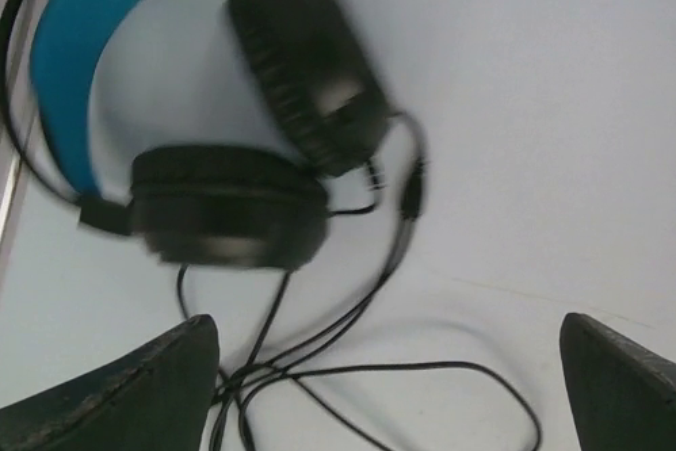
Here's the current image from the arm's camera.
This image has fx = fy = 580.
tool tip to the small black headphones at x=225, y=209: 134 mm
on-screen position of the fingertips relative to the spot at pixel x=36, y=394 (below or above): above
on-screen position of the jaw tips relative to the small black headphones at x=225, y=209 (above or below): below
